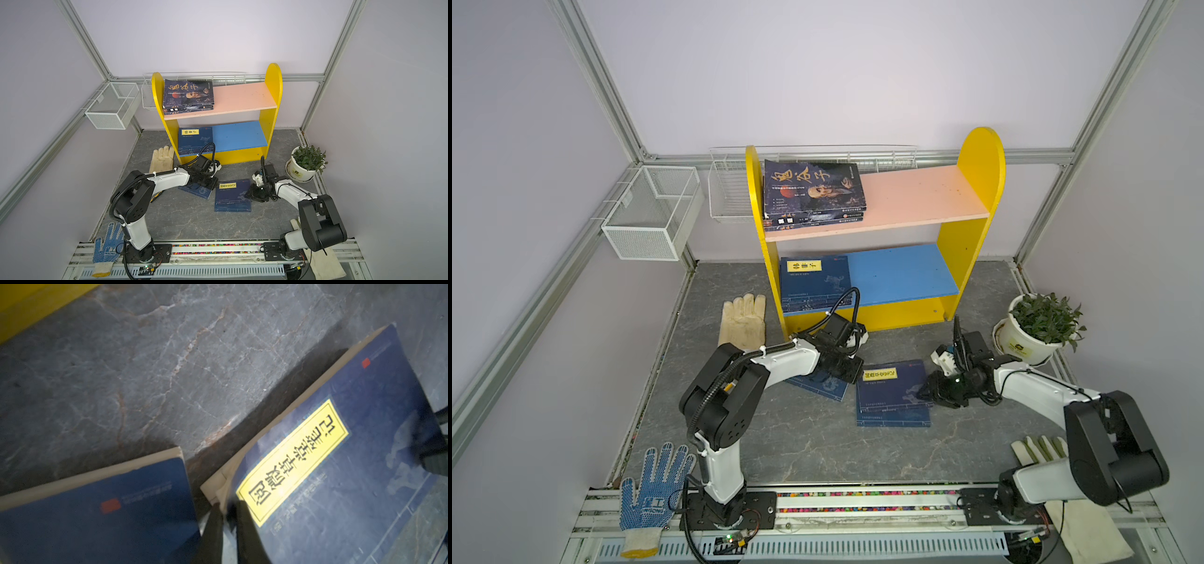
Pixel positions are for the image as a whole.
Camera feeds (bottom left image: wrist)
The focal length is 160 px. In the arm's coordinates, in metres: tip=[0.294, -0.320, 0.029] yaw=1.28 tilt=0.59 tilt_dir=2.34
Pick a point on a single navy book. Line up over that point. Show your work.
Single navy book: pixel (97, 514)
Where the gripper would land: (225, 513)
Gap right in the image ~ -0.062 m
Gap up in the image ~ 0.012 m
Image right, in the arm's axes = (cos(yaw), sin(yaw)) = (cos(1.28), sin(1.28)) = (0.287, 0.958)
Image up, in the arm's axes = (-sin(yaw), cos(yaw)) = (-0.958, 0.287)
Move = gap right * image right + gap up * image up = -0.062 * (0.287, 0.958) + 0.012 * (-0.958, 0.287) = (-0.029, -0.056) m
New position = tip + move = (0.294, -0.320) + (-0.029, -0.056) = (0.265, -0.376) m
Length of the move = sqrt((-0.029)**2 + (-0.056)**2) = 0.063 m
Already lined up (within 0.02 m)? 0.063 >= 0.02, so no
